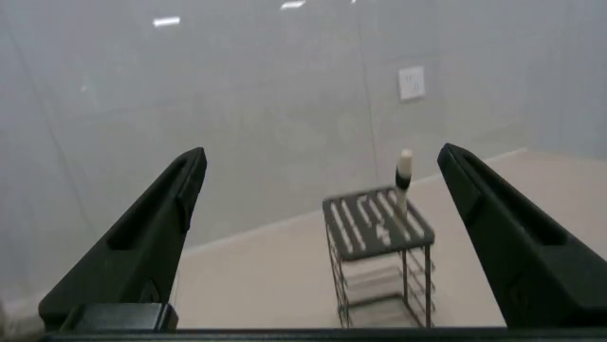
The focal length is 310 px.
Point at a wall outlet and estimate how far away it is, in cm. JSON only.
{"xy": [412, 85], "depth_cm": 93.9}
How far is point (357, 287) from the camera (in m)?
0.594
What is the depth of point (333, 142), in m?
0.922
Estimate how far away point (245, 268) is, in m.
0.721
